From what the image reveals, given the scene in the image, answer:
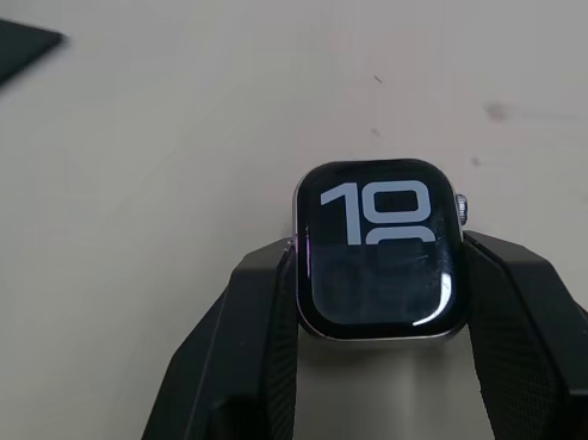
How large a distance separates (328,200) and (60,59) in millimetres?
159

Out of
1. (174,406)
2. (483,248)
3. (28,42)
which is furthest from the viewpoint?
(28,42)

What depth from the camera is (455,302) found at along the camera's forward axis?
87 millimetres

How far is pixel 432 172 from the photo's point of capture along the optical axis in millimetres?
102

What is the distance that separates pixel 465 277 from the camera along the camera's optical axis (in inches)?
3.58

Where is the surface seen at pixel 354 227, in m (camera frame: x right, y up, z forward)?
(0.013, -0.001, 0.096)

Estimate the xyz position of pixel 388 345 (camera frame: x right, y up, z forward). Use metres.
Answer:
(0.018, -0.024, 0.090)

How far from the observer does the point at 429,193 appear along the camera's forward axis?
0.324 ft

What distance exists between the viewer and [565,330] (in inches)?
2.42

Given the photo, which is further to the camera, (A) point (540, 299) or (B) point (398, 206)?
(B) point (398, 206)

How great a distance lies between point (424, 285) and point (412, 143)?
0.071 metres

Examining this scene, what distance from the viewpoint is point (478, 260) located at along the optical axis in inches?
3.45

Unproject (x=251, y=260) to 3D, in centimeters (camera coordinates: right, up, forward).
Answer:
(-0.8, -0.8, 9.4)

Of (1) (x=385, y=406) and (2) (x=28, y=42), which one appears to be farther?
(2) (x=28, y=42)

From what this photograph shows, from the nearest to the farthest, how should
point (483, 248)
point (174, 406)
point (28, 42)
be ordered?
point (174, 406), point (483, 248), point (28, 42)

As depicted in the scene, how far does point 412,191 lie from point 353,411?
0.161 feet

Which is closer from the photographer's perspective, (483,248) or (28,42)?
(483,248)

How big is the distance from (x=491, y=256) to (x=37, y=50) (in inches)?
7.86

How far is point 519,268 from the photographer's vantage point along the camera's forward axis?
0.076 m

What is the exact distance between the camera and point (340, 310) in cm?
8.9

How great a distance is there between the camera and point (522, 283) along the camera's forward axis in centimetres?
7.2

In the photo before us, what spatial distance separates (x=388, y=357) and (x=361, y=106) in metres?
0.089

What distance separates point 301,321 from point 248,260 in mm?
16
